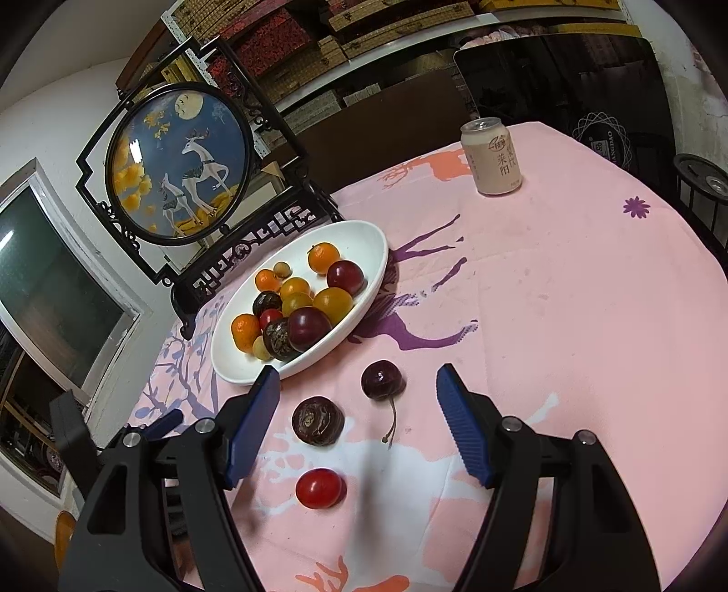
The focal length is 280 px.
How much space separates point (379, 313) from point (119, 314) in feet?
4.83

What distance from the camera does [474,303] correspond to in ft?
0.71

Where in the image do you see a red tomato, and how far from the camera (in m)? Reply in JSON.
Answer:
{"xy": [319, 488], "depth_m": 0.151}

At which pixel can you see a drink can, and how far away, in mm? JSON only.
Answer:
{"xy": [491, 156], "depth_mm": 270}

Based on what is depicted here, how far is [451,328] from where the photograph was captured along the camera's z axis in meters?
0.21

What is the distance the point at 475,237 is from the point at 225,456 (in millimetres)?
283

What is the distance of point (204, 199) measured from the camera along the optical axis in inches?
16.90

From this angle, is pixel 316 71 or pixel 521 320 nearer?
pixel 521 320

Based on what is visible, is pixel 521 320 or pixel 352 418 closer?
pixel 521 320

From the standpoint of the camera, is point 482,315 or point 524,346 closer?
point 524,346

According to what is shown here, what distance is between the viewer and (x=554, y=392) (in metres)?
0.14

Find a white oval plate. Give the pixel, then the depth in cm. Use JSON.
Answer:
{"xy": [364, 237], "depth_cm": 34.3}

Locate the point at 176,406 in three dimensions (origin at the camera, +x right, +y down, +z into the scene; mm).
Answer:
(-285, 170, 342)

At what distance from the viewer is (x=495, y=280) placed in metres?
0.22

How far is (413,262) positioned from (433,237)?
4.3 cm

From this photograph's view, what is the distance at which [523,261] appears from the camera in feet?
0.71

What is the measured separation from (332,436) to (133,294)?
4.660 feet

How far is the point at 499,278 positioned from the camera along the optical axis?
0.724 ft

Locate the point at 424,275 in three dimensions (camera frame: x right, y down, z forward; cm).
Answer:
(6.3, -2.2, 27.0)

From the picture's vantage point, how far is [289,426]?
226 mm

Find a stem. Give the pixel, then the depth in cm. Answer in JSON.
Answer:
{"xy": [393, 418], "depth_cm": 18.7}
